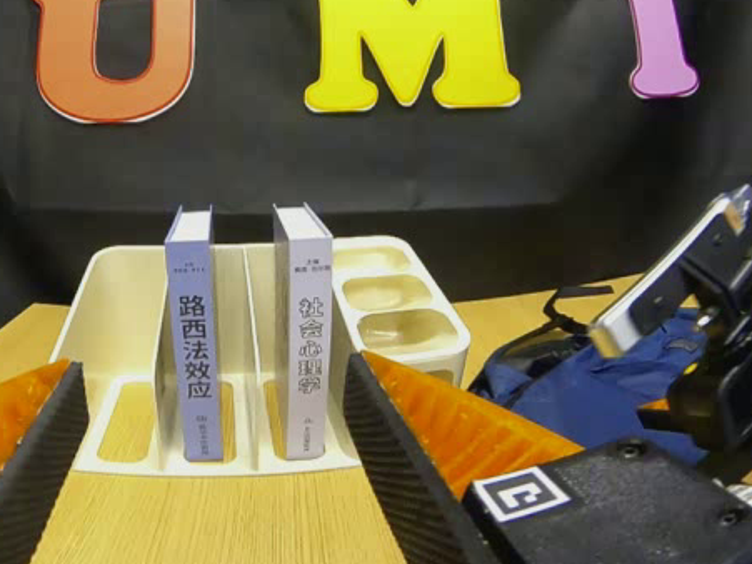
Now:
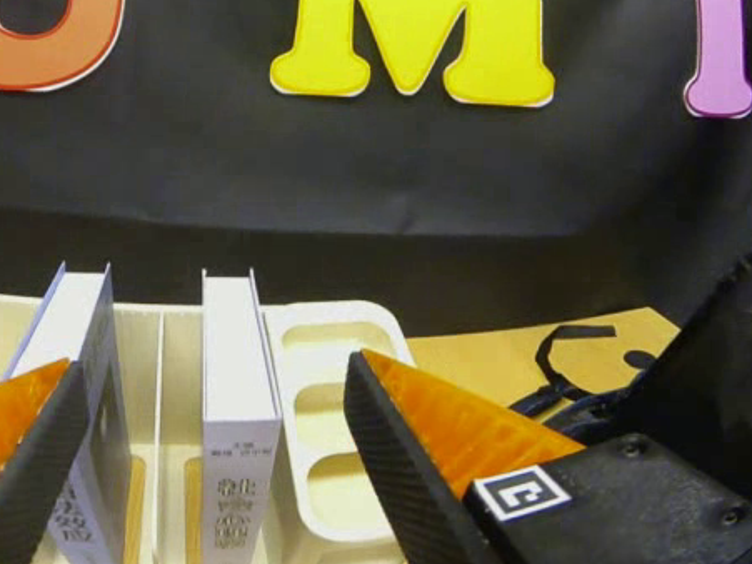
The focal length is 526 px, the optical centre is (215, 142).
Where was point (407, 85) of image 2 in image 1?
[406, 99]
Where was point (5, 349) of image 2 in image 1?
[129, 286]
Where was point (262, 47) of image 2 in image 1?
[297, 79]
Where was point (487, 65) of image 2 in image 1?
[465, 79]
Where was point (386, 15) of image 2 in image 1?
[385, 49]
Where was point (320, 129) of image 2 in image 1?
[344, 136]
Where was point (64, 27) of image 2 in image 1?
[149, 73]
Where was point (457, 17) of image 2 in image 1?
[438, 45]
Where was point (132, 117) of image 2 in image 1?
[205, 136]
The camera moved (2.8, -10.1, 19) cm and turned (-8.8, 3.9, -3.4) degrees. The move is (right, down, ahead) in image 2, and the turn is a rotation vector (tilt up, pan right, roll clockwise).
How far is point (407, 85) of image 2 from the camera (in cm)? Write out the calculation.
Match in image 1: (406, 99)
Lens distortion: too large to triangulate
Depth ≈ 54.6 cm
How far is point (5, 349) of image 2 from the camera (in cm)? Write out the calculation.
Match in image 1: (129, 286)
Lens distortion: too large to triangulate
Depth ≈ 36.2 cm
